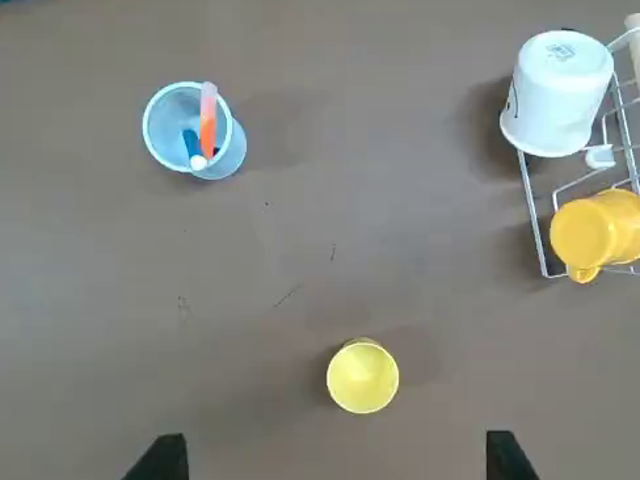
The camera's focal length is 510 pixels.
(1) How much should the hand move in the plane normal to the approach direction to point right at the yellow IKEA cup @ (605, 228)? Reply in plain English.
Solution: Depth aside, aligning with the yellow IKEA cup @ (605, 228) needs a move of 218 millimetres right and 45 millimetres up.
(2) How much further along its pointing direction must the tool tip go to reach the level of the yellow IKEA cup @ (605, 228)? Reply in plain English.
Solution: Along where the gripper points, the separation between its tips and the yellow IKEA cup @ (605, 228) is 302 millimetres.
